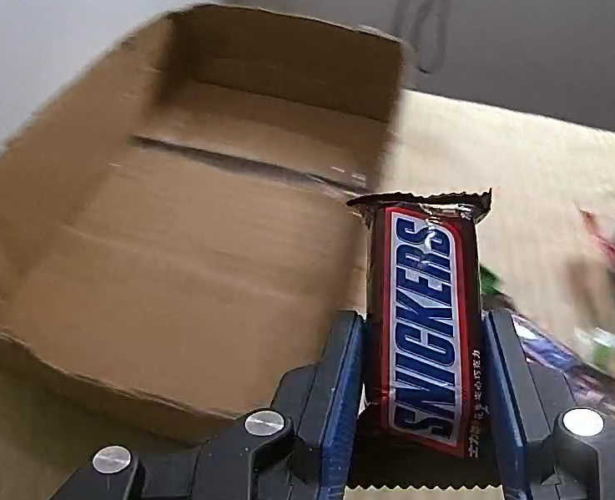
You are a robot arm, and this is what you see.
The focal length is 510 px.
The surface at (x=477, y=21) sits 604 mm from the camera.
The range from the camera to the surface at (x=165, y=356) is 215 mm.
Looking through the camera, the surface at (x=501, y=439) is about 84 mm away.
Of the surface at (x=249, y=154) and the surface at (x=451, y=347), the more distant from the viewpoint is the surface at (x=249, y=154).
